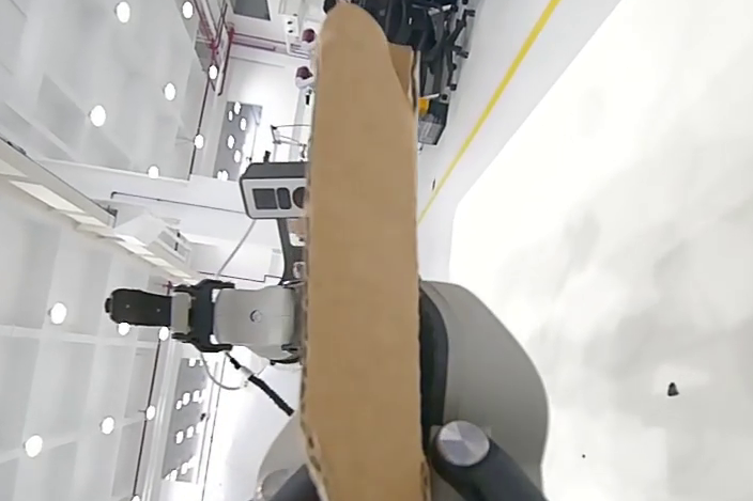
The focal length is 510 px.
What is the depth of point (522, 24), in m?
2.323
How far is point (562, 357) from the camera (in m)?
0.404
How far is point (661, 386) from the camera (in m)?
0.281
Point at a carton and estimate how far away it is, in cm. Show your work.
Position in the image: (362, 256)
Opposite edges: (304, 273), (418, 270)
Apparent size = sqrt((418 - 304)^2 + (273 - 270)^2) = 114 px
Actual size: about 1.9 cm
Depth = focal length * actual size / apparent size = 510 * 1.9 / 114 = 8.5 cm
